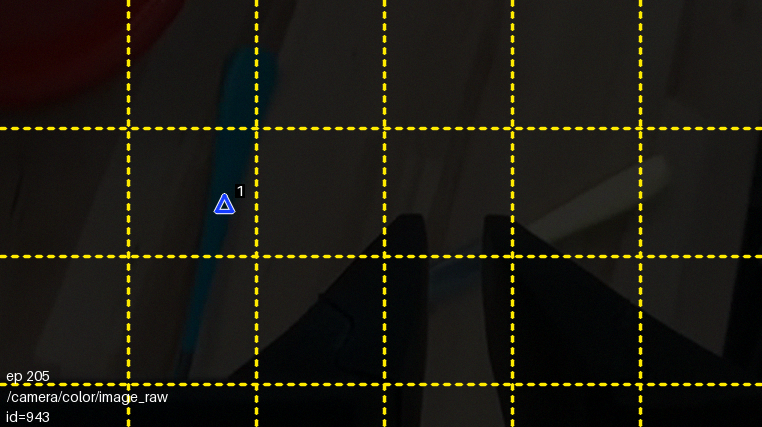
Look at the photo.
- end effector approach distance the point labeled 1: 13 centimetres
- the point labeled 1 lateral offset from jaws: left by 7 centimetres
